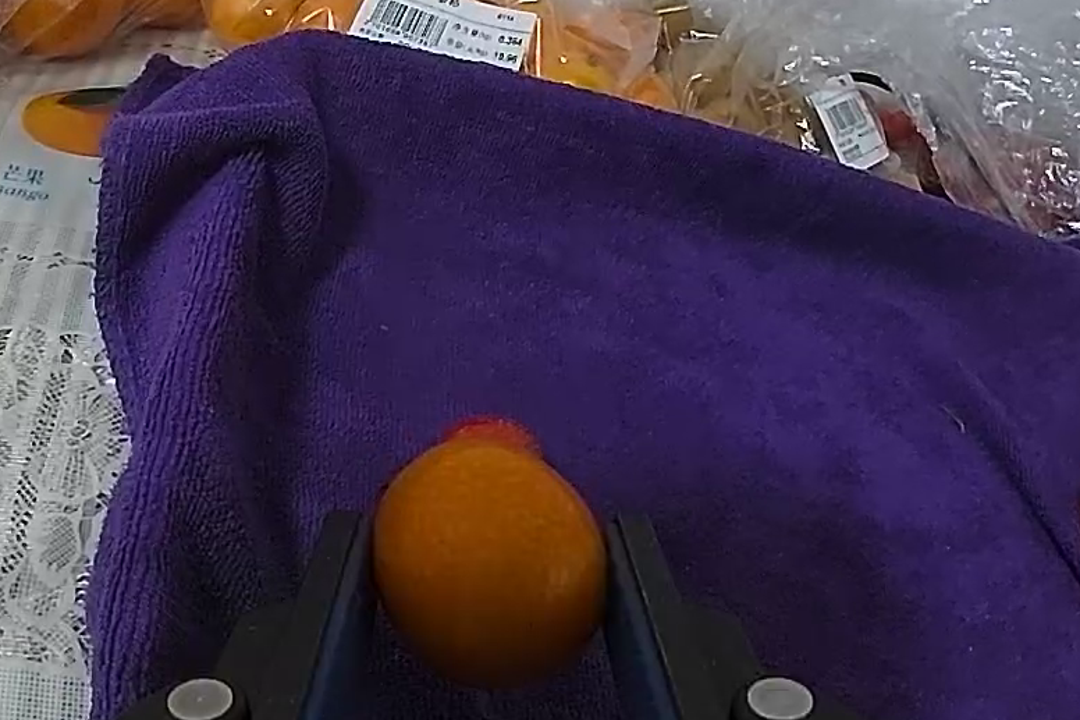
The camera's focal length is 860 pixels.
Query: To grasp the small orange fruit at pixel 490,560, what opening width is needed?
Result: 3 cm
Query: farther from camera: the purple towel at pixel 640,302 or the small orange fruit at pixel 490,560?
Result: The purple towel
